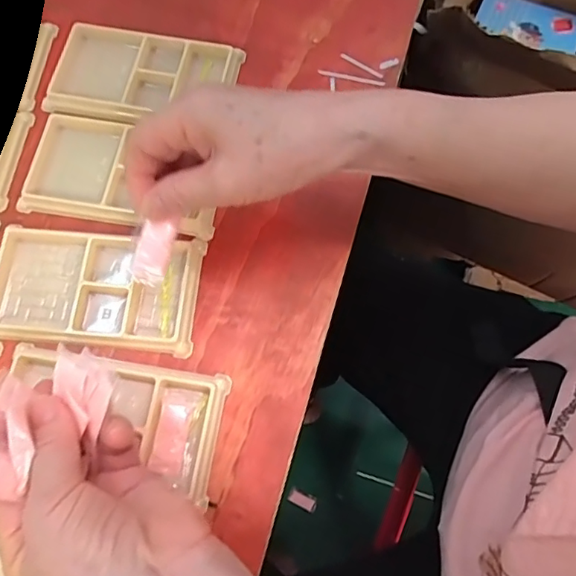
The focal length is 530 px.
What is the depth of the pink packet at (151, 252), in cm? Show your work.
Edge pixels: (168, 219), (151, 286)
Physical size ≈ 4.1 cm
Size in the image = √((168 − 151)² + (286 − 219)²) = 69 px
Distance = focal length × physical size / size in the image = 530 × 4.1 / 69 = 31.5 cm
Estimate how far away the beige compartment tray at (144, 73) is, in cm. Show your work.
Edge pixels: (60, 56), (235, 82)
Physical size ≈ 13.4 cm
Size in the image = √((235 − 60)² + (82 − 56)²) = 177 px
Distance = focal length × physical size / size in the image = 530 × 13.4 / 177 = 40.1 cm
